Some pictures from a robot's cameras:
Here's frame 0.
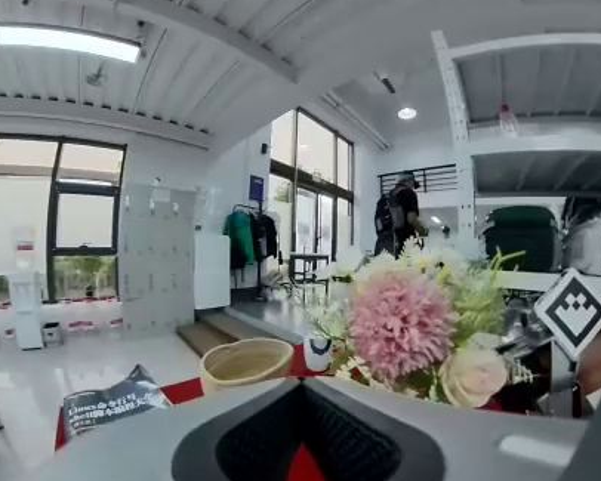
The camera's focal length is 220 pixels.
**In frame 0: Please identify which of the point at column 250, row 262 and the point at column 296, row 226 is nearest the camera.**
the point at column 250, row 262

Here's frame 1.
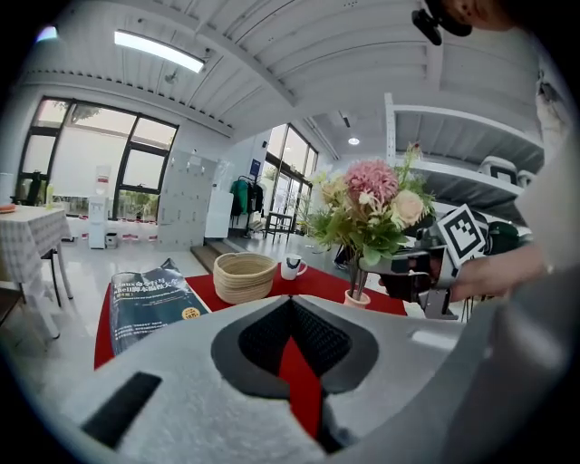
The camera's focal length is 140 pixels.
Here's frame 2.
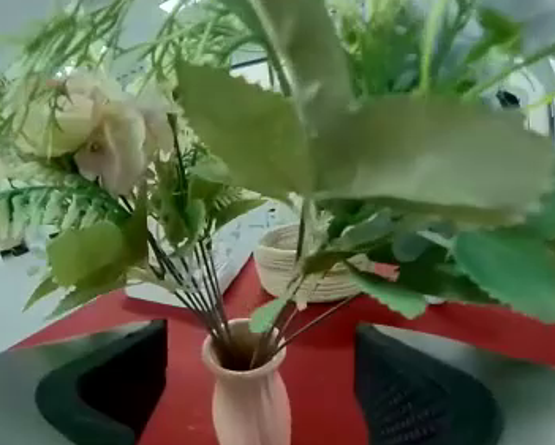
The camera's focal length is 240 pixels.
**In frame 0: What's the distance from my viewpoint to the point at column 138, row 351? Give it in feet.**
about 6.3 feet

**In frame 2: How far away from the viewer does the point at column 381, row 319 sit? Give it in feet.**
about 1.1 feet

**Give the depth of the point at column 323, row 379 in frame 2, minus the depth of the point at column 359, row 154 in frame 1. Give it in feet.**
-17.6 feet

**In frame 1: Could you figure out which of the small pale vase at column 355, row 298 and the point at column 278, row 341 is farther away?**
the small pale vase at column 355, row 298

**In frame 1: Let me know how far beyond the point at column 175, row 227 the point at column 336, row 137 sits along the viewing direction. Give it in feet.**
about 9.7 feet

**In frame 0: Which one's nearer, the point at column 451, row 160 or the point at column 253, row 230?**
the point at column 253, row 230

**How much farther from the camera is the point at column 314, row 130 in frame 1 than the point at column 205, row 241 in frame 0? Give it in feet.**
5.9 feet

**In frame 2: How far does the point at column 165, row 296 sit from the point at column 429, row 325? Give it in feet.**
about 1.4 feet

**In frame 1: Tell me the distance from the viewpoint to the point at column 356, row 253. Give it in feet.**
about 0.6 feet

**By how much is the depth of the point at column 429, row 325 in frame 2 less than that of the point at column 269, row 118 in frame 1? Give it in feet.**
6.0 feet

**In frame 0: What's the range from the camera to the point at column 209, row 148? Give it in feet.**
about 11.1 feet

